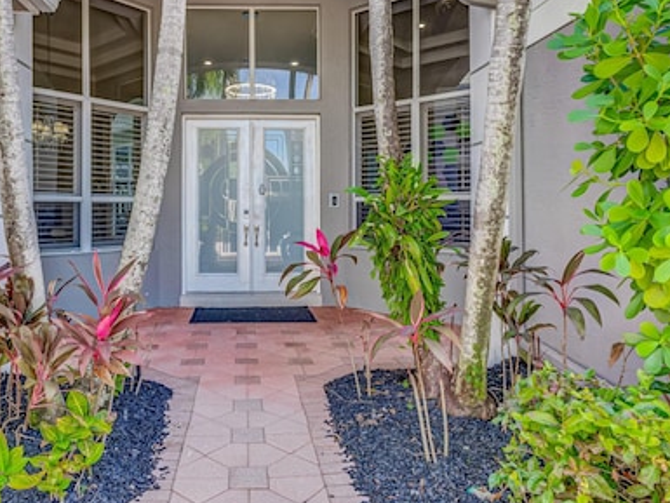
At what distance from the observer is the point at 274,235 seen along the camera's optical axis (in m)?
6.01

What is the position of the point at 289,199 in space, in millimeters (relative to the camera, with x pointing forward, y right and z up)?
(5987, -565, 635)

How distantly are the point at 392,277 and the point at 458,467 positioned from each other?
3.84ft

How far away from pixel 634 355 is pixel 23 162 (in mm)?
3308

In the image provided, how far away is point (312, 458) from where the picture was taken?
2556mm

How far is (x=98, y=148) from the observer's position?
196 inches

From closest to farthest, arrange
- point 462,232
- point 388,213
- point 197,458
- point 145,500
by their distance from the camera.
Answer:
point 145,500
point 197,458
point 388,213
point 462,232

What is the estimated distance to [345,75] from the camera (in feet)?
19.0

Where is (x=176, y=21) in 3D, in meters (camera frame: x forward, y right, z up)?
(2.73, -0.92, 1.34)

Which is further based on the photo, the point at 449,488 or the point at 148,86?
the point at 148,86

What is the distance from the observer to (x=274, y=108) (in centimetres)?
575

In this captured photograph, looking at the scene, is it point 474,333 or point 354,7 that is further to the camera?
point 354,7

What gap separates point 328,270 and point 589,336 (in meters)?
1.59

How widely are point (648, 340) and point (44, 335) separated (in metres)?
2.30

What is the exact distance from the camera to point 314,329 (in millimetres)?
4988

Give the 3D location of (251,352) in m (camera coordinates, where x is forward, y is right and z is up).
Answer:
(4.21, -0.71, -0.82)

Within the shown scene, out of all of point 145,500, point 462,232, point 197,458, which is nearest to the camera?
point 145,500

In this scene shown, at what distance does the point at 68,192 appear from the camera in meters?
4.68

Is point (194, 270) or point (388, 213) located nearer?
point (388, 213)

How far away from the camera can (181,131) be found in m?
5.63

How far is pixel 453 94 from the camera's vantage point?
16.4 ft

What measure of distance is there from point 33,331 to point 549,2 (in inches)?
146

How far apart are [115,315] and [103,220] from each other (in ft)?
10.3
